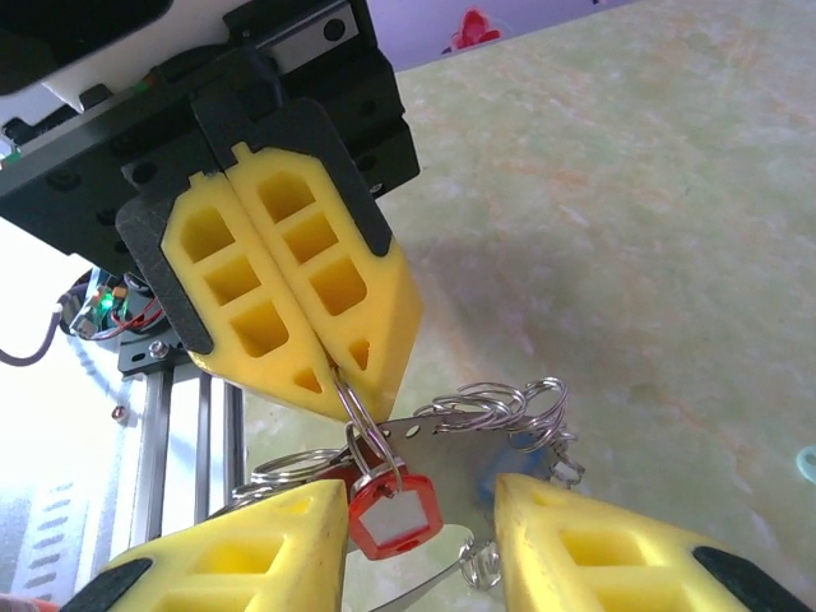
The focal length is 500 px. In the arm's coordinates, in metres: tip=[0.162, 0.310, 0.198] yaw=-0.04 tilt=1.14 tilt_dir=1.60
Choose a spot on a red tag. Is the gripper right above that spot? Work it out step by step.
Red tag: at (389, 522)
Where the gripper would land: (439, 541)
Error right in the image ≈ -0.010 m
Error up in the image ≈ 0.003 m
Image right, in the arm's axes = (cos(yaw), sin(yaw)) = (cos(-0.04), sin(-0.04)) = (0.999, -0.040)
Image up, in the arm's axes = (-sin(yaw), cos(yaw)) = (0.040, 0.999)
Move = error right · image right + error up · image up = -0.010 · (0.999, -0.040) + 0.003 · (0.040, 0.999) = (-0.010, 0.003) m
Target = tip + move = (0.162, 0.310) + (-0.010, 0.003) = (0.152, 0.313) m
Length of the move = √((-0.010)² + 0.003²) = 0.010 m
Lined up (within 0.02 m)? 0.010 < 0.02, so yes
